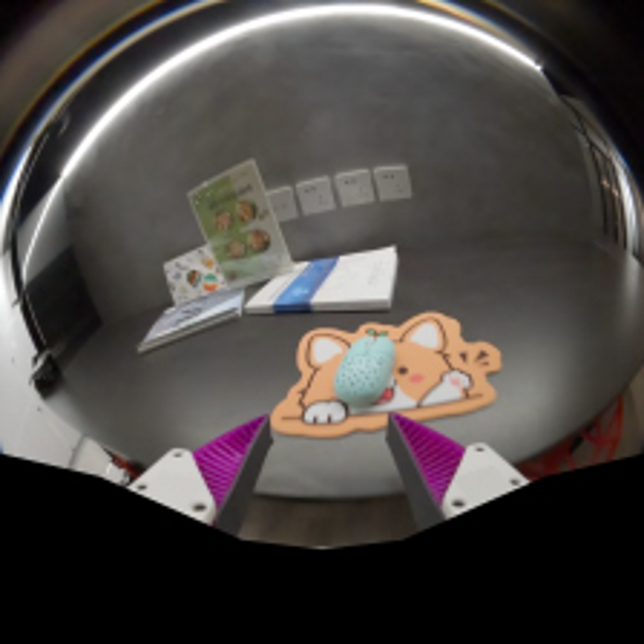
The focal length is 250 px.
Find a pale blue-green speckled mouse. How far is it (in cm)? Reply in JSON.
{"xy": [363, 369], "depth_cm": 26.5}
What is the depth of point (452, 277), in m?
0.461
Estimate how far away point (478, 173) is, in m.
0.509
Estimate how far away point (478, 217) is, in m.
0.577
